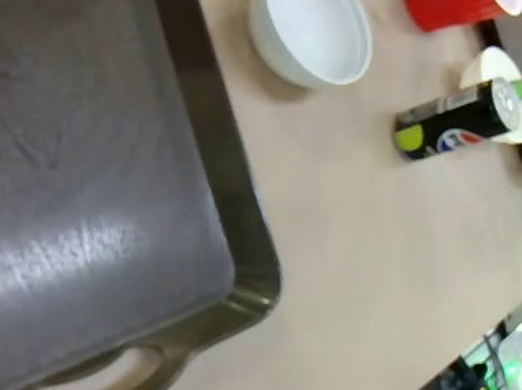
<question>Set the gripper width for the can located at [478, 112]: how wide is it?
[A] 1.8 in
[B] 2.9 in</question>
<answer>[A]</answer>
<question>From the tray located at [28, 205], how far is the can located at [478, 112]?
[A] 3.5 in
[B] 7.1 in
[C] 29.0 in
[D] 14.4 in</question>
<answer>[D]</answer>
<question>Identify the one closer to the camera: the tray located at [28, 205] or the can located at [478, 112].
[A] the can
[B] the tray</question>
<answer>[B]</answer>
